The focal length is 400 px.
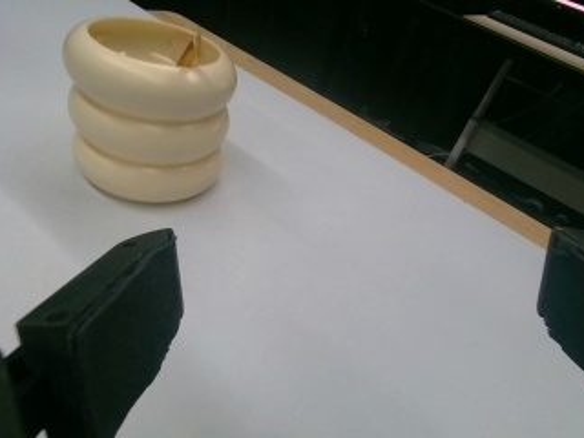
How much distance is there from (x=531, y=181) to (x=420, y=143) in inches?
26.88

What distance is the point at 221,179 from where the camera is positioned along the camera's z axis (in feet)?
1.10

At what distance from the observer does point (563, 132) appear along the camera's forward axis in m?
1.61

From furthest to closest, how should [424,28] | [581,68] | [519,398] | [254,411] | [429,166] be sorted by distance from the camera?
1. [424,28]
2. [581,68]
3. [429,166]
4. [519,398]
5. [254,411]

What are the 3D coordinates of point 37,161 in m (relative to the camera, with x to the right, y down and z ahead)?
(-0.180, -0.041, 0.296)

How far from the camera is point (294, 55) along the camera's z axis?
1.66 meters

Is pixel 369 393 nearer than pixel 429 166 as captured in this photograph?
Yes

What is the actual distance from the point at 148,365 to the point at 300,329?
169 mm

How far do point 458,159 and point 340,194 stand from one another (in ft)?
5.21

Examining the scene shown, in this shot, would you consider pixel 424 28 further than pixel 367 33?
Yes

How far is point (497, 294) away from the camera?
0.32 m

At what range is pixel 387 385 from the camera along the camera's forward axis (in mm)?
226

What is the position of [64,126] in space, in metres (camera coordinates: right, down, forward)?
(-0.183, -0.075, 0.335)

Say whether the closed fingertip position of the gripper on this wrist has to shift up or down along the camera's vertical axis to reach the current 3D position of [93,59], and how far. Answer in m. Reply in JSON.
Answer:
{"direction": "up", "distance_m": 0.096}

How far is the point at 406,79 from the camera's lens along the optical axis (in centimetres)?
207.5

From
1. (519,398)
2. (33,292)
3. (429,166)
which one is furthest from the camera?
(429,166)

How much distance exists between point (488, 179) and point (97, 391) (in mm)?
2024

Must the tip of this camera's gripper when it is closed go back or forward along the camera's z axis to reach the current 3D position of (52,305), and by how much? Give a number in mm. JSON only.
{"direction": "back", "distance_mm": 48}

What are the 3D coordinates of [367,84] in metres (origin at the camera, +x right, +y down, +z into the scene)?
(0.404, -0.710, 2.071)

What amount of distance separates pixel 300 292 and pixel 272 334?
1.51 inches

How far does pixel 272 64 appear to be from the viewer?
170.9cm

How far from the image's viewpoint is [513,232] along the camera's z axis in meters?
0.40

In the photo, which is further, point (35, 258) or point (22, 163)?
point (22, 163)

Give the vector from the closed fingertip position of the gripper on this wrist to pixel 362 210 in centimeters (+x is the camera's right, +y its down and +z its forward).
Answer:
(4.6, -1.4, 24.2)

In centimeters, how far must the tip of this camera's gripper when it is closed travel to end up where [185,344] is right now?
14.1

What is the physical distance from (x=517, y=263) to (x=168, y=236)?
35.9 cm

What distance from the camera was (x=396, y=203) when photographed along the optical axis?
0.38m
